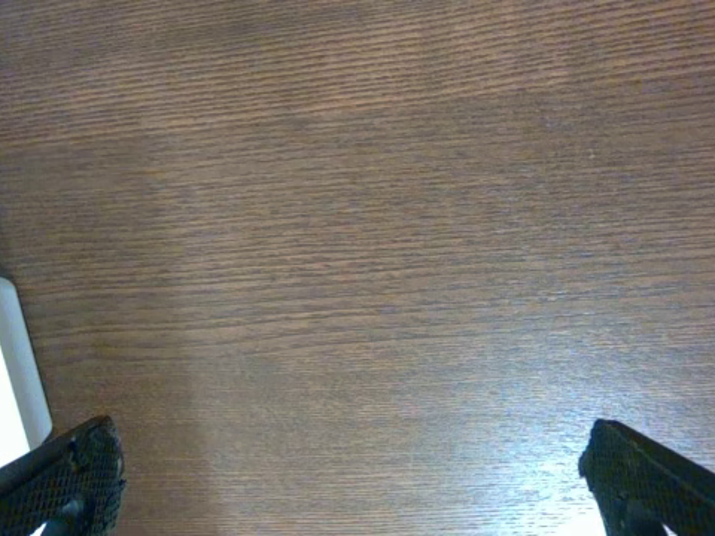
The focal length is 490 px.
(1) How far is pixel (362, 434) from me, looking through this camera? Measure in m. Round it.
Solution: 0.23 metres from the camera.
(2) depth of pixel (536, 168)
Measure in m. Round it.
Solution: Roughly 0.21 metres from the viewpoint.
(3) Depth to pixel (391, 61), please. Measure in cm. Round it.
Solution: The depth is 20 centimetres.
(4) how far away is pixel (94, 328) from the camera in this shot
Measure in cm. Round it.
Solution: The camera is 23 centimetres from pixel (94, 328).
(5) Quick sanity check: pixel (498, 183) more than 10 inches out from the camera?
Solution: no
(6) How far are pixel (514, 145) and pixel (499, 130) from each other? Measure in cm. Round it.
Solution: Best guess: 1 centimetre.
